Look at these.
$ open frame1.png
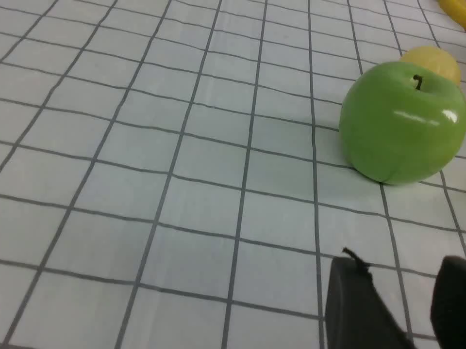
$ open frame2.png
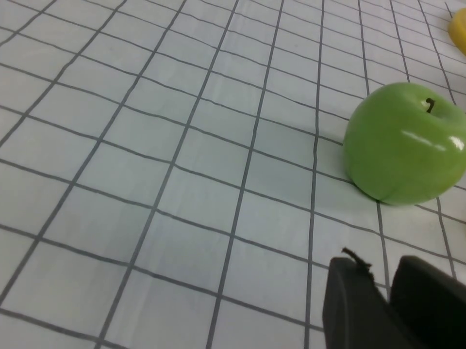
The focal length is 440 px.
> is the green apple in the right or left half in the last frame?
Right.
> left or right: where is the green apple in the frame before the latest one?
Right.
